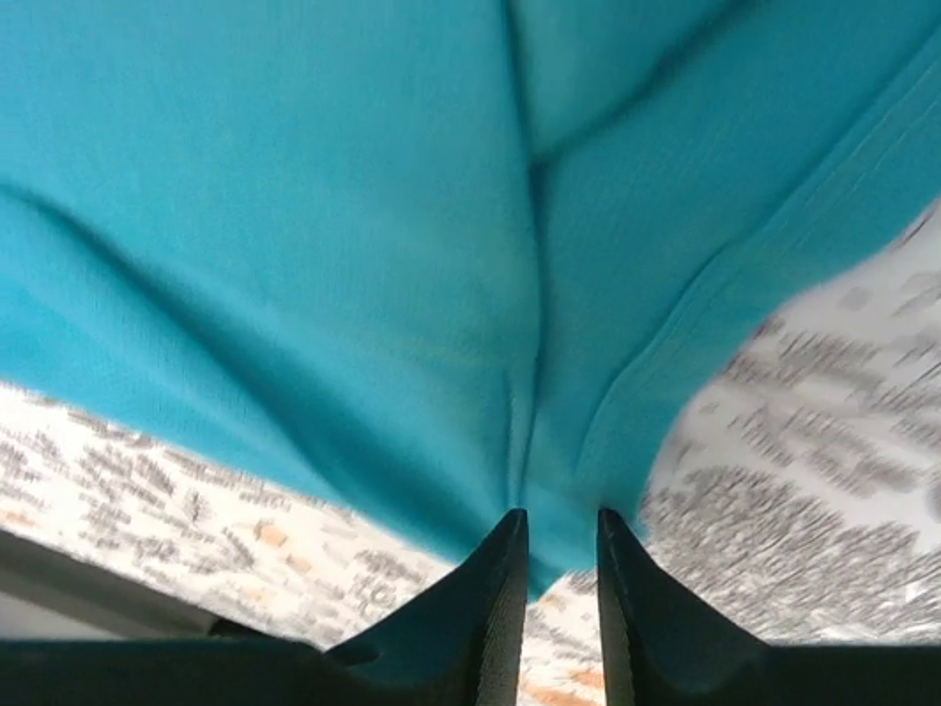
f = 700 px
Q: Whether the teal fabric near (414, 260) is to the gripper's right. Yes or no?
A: no
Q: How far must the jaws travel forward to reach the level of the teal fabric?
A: around 13 mm
